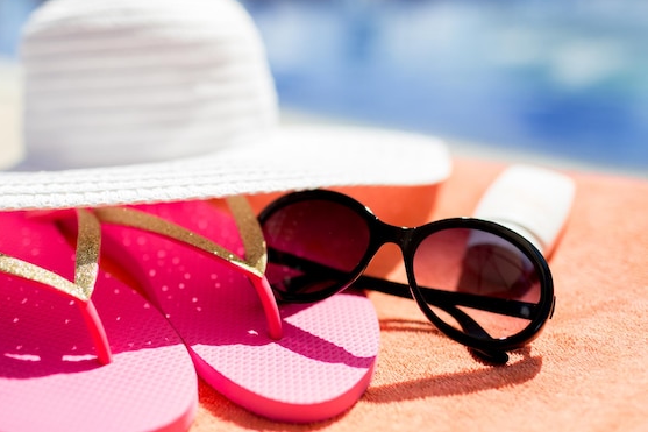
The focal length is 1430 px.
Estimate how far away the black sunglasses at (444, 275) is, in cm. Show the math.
Opposite edges: (259, 223), (554, 305)
Real size ≈ 13.8 cm
Apparent size = √((554 - 259)² + (305 - 223)²) = 306 px
Distance from the camera = focal length × real size / apparent size = 1430 × 13.8 / 306 = 64.5 cm
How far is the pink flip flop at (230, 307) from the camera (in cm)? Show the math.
Opposite edges: (117, 210), (357, 401)
Real size ≈ 13.5 cm
Apparent size = √((357 - 117)² + (401 - 210)²) = 307 px
Distance from the camera = focal length × real size / apparent size = 1430 × 13.5 / 307 = 62.9 cm
